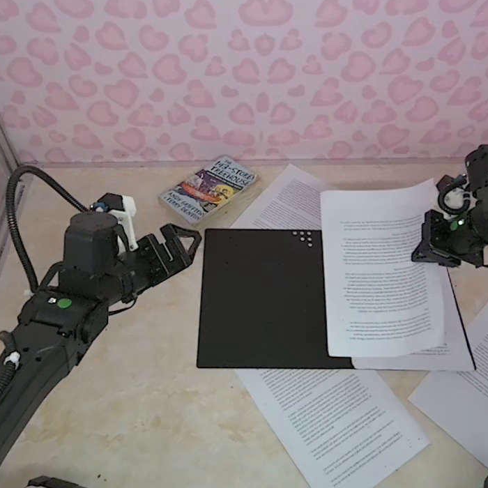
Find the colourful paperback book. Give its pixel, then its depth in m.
(212, 187), 1.159 m
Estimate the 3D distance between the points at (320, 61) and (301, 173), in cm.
26.7
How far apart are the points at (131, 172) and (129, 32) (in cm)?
33.8
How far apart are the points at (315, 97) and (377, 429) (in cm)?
66.6
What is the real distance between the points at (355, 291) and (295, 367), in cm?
17.5
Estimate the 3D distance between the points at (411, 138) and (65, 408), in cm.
92.6
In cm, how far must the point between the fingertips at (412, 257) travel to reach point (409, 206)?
10.3
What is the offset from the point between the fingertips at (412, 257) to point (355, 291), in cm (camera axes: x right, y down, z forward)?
-9.5, 5.7, 0.1
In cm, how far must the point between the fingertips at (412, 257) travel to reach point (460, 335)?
20.2
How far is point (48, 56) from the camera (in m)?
1.051
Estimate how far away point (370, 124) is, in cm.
119.2
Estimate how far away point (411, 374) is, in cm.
90.9
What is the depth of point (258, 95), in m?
1.131
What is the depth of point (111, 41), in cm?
102.5
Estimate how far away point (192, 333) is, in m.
0.965
